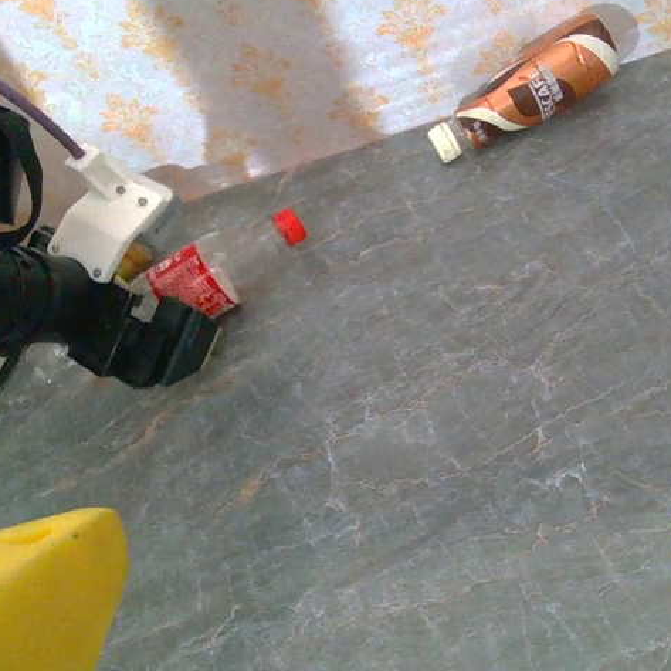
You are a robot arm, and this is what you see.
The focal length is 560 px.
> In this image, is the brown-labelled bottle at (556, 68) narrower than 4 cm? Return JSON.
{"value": false}
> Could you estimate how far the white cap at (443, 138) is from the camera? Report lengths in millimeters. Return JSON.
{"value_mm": 479}
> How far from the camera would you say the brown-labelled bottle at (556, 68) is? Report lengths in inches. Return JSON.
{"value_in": 17.7}
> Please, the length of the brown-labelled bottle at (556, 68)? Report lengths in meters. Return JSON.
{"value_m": 0.207}
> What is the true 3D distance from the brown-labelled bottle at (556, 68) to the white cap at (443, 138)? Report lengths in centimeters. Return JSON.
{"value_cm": 10.6}
